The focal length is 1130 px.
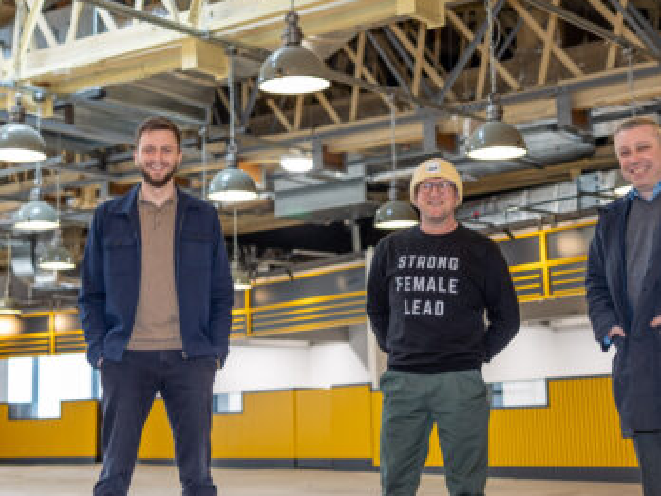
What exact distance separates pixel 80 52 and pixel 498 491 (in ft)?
20.6

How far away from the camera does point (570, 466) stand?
48.2 feet

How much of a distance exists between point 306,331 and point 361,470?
259 centimetres

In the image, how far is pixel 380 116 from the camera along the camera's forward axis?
14226 millimetres

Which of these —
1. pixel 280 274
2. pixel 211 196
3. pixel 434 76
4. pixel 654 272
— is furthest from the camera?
pixel 280 274

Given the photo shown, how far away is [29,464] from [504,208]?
40.0 ft

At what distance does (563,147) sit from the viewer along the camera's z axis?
1332cm

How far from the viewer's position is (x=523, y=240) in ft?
52.0

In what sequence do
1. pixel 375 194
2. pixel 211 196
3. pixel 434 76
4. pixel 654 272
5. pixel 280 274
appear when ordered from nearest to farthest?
pixel 654 272
pixel 211 196
pixel 434 76
pixel 375 194
pixel 280 274

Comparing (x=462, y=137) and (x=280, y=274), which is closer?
(x=462, y=137)

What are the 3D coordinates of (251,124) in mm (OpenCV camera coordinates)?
(-1100, -1721, 15647)

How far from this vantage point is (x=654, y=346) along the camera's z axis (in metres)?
4.00

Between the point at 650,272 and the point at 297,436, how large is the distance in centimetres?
1539

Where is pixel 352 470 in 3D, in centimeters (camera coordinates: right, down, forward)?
(33, 349, 1802)

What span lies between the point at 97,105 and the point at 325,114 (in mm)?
3636

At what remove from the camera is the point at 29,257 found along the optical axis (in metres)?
21.1

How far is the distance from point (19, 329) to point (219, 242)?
69.7 ft

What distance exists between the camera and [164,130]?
13.6 feet

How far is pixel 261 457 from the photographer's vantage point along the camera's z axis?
1961 cm

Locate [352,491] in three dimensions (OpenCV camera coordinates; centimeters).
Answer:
(23, 269, 1271)

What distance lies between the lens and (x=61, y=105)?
41.1 feet

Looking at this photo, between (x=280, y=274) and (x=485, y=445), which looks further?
(x=280, y=274)

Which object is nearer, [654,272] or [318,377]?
[654,272]
